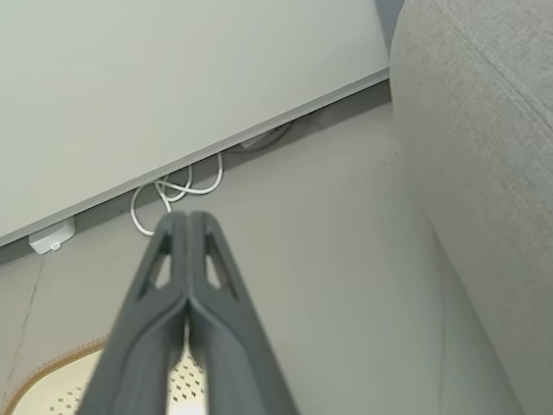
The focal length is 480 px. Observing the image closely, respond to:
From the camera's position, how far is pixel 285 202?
30.67 inches

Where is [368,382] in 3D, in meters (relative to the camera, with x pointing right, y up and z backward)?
(0.099, -0.192, -0.553)

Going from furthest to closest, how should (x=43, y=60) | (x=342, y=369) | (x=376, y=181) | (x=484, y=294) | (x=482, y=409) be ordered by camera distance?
(x=376, y=181)
(x=43, y=60)
(x=342, y=369)
(x=482, y=409)
(x=484, y=294)

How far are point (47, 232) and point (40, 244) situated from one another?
3.0 cm

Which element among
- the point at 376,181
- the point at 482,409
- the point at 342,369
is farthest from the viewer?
the point at 376,181

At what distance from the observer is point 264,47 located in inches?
28.17

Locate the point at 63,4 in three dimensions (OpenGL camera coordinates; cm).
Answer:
(-28.7, 27.7, -60.3)

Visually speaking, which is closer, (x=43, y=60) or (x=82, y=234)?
(x=43, y=60)

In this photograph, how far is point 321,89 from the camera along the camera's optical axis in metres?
0.789

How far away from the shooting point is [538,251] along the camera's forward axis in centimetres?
26.9

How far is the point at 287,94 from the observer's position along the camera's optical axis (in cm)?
78.2

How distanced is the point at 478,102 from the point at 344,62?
18.49 inches

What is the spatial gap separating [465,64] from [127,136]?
1.842 ft

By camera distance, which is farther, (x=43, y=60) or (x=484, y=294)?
(x=43, y=60)

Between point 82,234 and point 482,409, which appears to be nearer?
point 482,409

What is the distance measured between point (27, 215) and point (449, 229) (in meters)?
0.724

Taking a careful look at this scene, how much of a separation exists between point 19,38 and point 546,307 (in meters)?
0.673

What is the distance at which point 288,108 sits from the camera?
0.798 metres

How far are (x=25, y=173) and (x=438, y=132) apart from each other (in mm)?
672

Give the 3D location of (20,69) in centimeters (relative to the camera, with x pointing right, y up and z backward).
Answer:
(-37.5, 20.5, -64.6)

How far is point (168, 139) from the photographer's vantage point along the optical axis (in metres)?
0.787

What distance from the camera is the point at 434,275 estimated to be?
2.028 ft

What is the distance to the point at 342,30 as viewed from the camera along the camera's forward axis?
2.393 ft
